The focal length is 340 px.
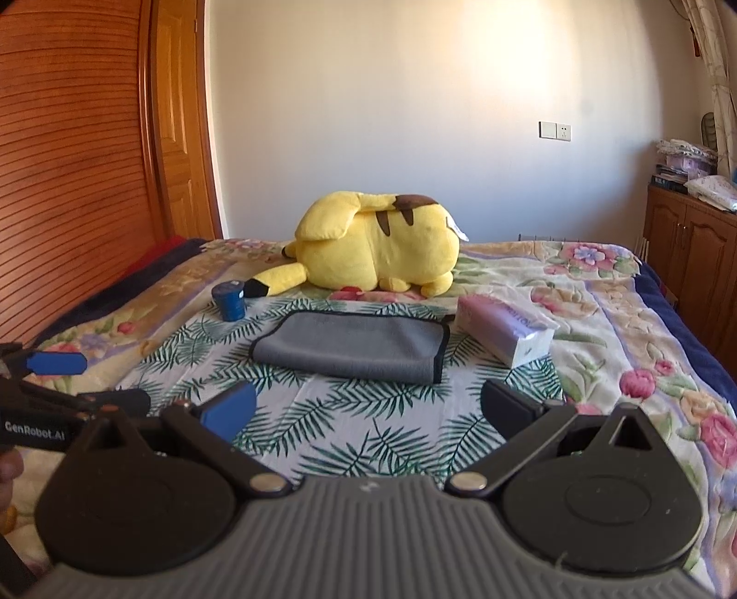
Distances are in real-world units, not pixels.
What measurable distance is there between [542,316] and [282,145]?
1591mm

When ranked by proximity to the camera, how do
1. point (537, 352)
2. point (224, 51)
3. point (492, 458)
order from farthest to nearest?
1. point (224, 51)
2. point (537, 352)
3. point (492, 458)

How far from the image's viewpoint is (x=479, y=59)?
1.21 metres

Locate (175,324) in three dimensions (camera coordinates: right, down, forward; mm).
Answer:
(-396, 46, 613)

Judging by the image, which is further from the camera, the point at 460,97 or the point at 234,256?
the point at 460,97

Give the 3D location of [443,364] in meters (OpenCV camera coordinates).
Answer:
(0.102, 0.088, 0.463)

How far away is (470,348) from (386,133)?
1305 millimetres

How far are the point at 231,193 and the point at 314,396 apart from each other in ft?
5.68

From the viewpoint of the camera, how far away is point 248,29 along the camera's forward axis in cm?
132.0

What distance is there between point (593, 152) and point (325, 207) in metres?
1.37

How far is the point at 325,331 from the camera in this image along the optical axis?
0.54 meters

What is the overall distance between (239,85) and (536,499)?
2.02 m

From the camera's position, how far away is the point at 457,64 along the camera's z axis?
124.4 cm

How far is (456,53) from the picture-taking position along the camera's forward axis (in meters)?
1.22

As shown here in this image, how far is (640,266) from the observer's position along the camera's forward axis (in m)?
0.72

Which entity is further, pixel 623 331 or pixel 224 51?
pixel 224 51

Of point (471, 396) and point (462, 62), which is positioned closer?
point (471, 396)

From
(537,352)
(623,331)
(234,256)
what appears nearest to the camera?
(537,352)

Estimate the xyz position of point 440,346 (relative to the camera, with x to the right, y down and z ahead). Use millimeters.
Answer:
(101, 65, 486)

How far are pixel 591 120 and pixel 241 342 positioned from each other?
5.508 ft

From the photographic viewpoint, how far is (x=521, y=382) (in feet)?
1.36

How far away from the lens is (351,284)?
72.2 cm

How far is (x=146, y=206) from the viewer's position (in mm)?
822
